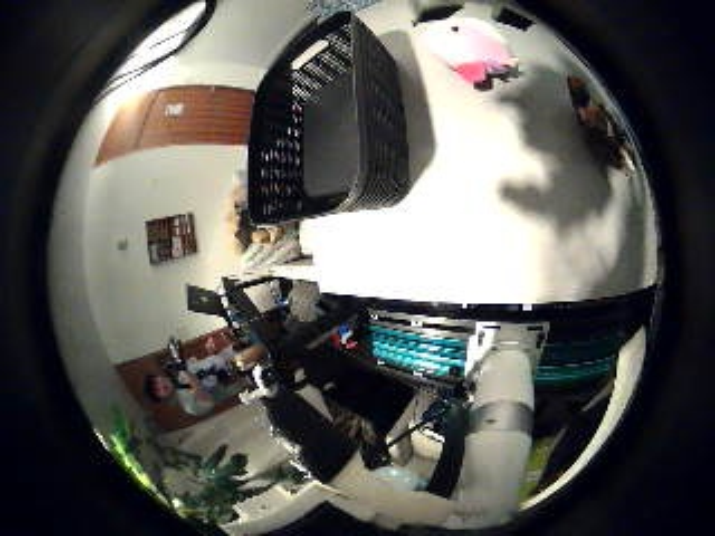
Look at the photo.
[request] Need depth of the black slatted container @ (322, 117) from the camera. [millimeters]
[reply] 301 millimeters.
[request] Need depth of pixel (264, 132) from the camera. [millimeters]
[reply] 282 millimeters.
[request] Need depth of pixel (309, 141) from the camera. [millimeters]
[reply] 341 millimeters.
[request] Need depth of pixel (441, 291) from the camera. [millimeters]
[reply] 237 millimeters.
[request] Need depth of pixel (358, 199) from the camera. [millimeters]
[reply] 152 millimeters.
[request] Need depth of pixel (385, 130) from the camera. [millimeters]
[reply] 155 millimeters.
